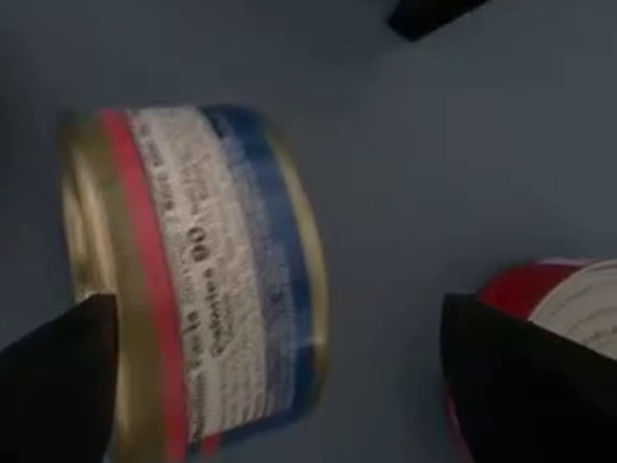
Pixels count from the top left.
depth order the surface at (439,283) vs the surface at (117,129) - farther - The surface at (439,283).
distant one of the surface at (221,123), the surface at (305,145) - The surface at (305,145).
the surface at (47,199) vs the surface at (167,385) closest - The surface at (167,385).
distance from camera to the surface at (487,181) - 227 mm.
the surface at (487,181) / the surface at (47,199) distance - 143 mm.
